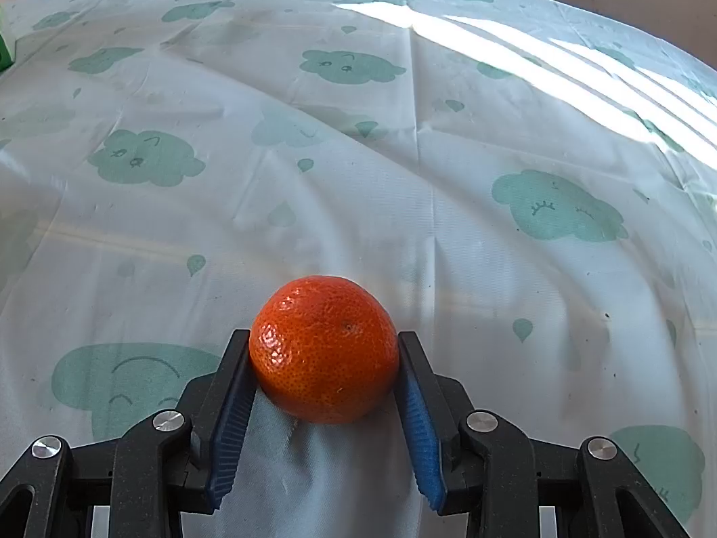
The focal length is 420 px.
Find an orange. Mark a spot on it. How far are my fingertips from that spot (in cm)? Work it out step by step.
Where the fingertips would meet: pixel (324, 348), depth ≈ 12.9 cm
Orange: pixel (321, 342), depth ≈ 9.8 cm
Forward = object depth − fingertip depth = 9.8 − 12.9 = -3.1 cm
Right of the fingertips ≈ -0.1 cm
Down from the fingertips ≈ -1.0 cm
Total distance = √(forward² + right² + down²) = √((-3.1)² + (-0.1)² + (-1.0)²) = 3.3 cm
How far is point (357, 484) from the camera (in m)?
0.10
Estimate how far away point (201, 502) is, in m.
0.06
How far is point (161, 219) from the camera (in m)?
0.16
